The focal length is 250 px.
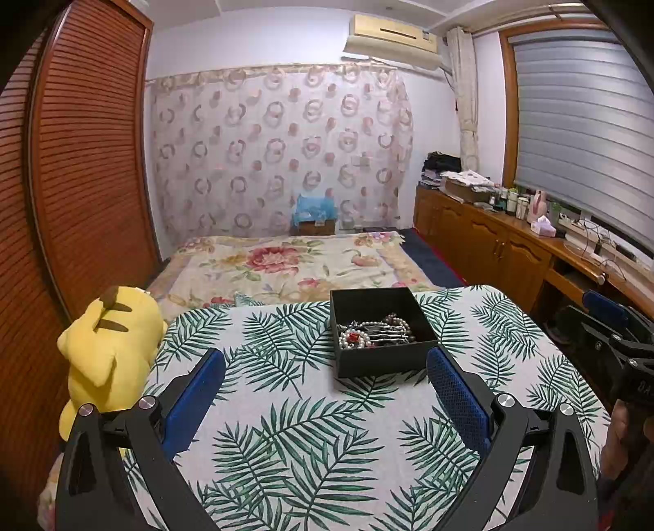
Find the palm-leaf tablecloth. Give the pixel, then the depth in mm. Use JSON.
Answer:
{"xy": [285, 428], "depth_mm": 243}

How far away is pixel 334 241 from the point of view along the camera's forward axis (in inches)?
57.71

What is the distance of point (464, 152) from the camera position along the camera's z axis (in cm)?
178.8

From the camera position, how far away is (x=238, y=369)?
1.033ft

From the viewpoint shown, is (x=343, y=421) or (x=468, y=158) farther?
(x=468, y=158)

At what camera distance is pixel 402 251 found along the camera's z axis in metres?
1.37

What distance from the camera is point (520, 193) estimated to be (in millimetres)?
1446

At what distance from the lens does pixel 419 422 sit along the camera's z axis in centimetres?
24.4

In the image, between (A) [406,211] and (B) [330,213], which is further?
(A) [406,211]

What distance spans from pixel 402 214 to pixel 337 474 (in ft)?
7.86

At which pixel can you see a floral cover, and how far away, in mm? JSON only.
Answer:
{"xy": [285, 266], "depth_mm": 1192}

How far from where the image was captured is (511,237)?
120.5cm

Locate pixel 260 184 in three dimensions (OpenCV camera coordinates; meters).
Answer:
(-0.561, -0.787, 1.978)

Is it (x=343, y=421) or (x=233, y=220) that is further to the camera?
(x=233, y=220)

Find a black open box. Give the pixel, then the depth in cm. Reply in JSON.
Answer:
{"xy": [382, 360], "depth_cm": 29.3}

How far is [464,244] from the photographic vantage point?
5.451ft

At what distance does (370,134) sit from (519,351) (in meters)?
2.10

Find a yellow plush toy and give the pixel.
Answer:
(108,347)

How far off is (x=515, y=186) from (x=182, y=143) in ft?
9.12

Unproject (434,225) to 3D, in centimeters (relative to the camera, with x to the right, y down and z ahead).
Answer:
(94.1, -45.9, 202.5)

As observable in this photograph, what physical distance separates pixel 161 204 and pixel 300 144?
1.35 metres
